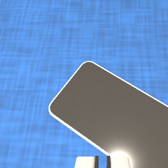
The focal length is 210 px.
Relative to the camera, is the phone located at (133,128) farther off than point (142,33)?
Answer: no
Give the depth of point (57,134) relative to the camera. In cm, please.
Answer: roughly 23.0 cm
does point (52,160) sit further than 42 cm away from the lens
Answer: no
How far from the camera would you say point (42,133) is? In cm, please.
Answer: roughly 23.2 cm
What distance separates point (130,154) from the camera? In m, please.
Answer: roughly 0.203 m
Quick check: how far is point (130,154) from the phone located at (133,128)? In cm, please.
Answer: roughly 2.5 cm
